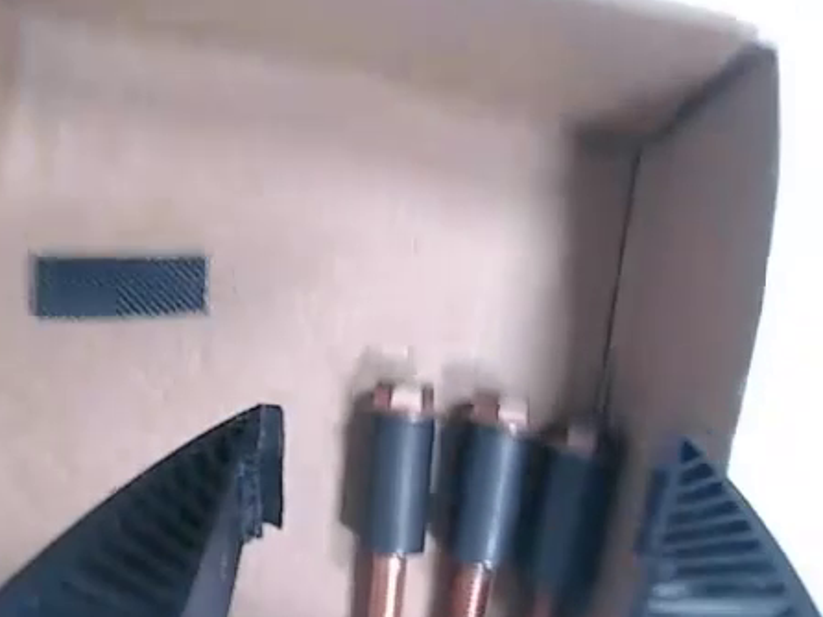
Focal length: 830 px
In the real world, how wide is the black strip in cm? Leave out the unit.
=> 1.8
Along its longest axis, how long is the black strip in cm? Leave out the unit.
=> 5.1
